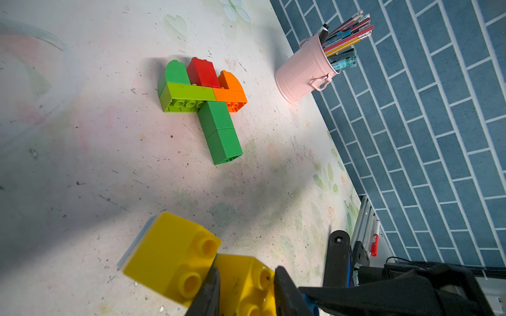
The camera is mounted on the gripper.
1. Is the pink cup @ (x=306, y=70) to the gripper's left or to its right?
Pretty sure it's right.
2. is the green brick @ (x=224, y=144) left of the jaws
yes
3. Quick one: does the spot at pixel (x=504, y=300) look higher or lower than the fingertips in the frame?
The spot at pixel (x=504, y=300) is lower in the frame.
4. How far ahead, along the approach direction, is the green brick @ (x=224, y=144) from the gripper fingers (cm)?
That'd be 16.6 cm.
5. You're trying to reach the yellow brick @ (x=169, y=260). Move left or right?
Confirmed: left.
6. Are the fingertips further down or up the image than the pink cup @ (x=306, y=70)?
In the image, the fingertips appear further down.
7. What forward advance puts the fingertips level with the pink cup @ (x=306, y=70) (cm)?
It's 37.1 cm.
